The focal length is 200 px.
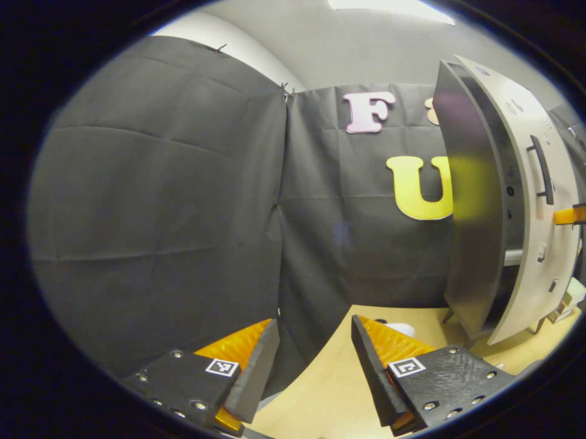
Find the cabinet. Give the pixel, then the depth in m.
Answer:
(468,213), 0.394 m

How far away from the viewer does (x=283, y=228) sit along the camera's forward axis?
3.196 feet

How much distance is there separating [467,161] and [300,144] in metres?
0.841

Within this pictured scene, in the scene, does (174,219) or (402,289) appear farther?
(402,289)

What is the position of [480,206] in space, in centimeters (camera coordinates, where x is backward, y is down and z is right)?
(-31.3, -4.0, 45.7)

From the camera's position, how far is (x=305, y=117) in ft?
3.394

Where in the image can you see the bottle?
(402, 329)

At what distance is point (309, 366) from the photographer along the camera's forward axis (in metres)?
0.398

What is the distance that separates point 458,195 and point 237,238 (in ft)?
2.767

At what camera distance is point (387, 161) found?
0.795 metres

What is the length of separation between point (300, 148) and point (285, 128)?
0.231 meters

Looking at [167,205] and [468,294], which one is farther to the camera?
[167,205]

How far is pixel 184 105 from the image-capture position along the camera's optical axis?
0.561m

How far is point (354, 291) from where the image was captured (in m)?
0.819

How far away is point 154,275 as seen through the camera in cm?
47.6

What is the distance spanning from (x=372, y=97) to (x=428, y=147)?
1.599 feet

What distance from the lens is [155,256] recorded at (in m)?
0.492

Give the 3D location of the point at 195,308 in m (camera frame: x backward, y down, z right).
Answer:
(-0.567, 0.351, -0.356)

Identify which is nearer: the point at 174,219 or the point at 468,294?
the point at 468,294
